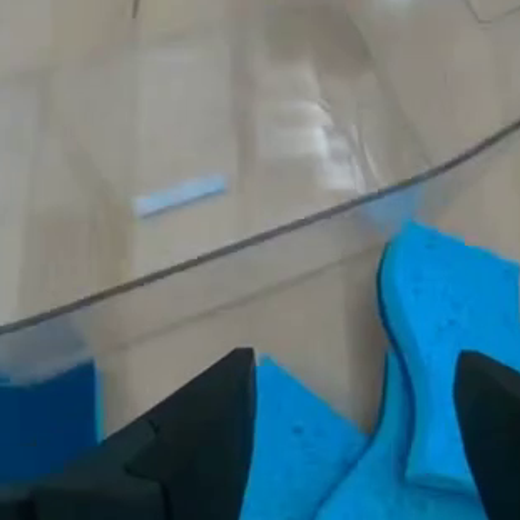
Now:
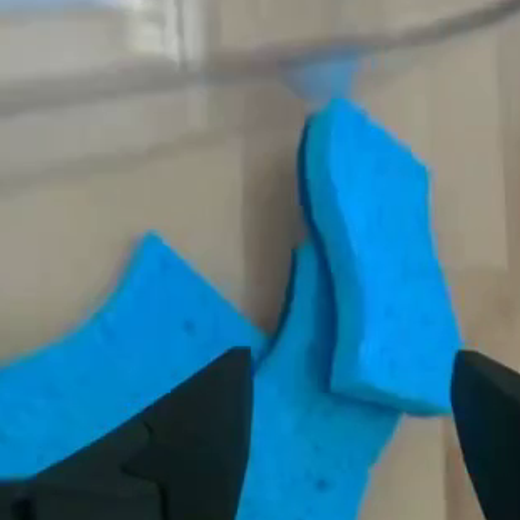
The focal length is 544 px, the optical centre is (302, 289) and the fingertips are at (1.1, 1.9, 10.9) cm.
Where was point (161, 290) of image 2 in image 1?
[272, 400]
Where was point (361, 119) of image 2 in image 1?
[433, 237]
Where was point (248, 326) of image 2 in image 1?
[352, 431]
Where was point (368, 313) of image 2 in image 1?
[436, 403]
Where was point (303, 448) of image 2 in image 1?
out of view
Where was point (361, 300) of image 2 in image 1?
[428, 390]
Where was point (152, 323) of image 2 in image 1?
[269, 433]
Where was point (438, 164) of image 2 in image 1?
out of view
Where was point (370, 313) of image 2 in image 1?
[438, 403]
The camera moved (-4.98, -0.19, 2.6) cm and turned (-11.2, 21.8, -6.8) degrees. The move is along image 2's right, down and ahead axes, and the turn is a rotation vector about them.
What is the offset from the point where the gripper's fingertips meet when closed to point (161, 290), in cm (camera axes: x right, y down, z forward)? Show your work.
Same point in image 1: (272, 400)
Lens distortion: small
Corrected for the turn = (272, 400) rotated by (11.2, -21.8, 6.8) degrees = (44, 279)
Disparity in x = 44 - 161 = -117 px
Pixels from centre = 44 - 302 = -258 px
Depth = (focal length × move right - pixels from centre × move ahead) / disparity = (544 × (-4.98) - (-258) × 2.6) / (-117) = (-2709.12 - (-670.8)) / (-117) = -2038.32 / (-117) = 17.4 cm
Right of the camera = (x - centre x) × depth / focal length = (161 - 302) × 17.4 / 544 = -4.5 cm
Down from the camera = (y - centre y) × depth / focal length = (290 - 289) × 17.4 / 544 = 0.0 cm
Offset = (right, down, depth) - fingertips = (-4.5, 0.0, 17.4) - (1.1, 1.9, 10.9) = (-5.6, -1.9, 6.5) cm
Between the fingers? no
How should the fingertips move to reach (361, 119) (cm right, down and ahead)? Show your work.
Same point in image 1: (433, 237)
Lens distortion: small
Corrected for the turn = (433, 237) rotated by (11.2, -21.8, 6.8) degrees = (236, 131)
Disparity in x = 236 - 361 = -125 px
Pixels from centre = 236 - 302 = -66 px
Depth = (focal length × move right - pixels from centre × move ahead) / disparity = (544 × (-4.98) - (-66) × 2.6) / (-125) = (-2709.12 - (-171.6)) / (-125) = -2537.52 / (-125) = 20.3 cm
Right of the camera = (x - centre x) × depth / focal length = (361 - 302) × 20.3 / 544 = 2.2 cm
Down from the camera = (y - centre y) × depth / focal length = (119 - 289) × 20.3 / 544 = -6.3 cm
Offset = (right, down, depth) - fingertips = (2.2, -6.3, 20.3) - (1.1, 1.9, 10.9) = (1.1, -8.2, 9.4) cm
Between the fingers? no
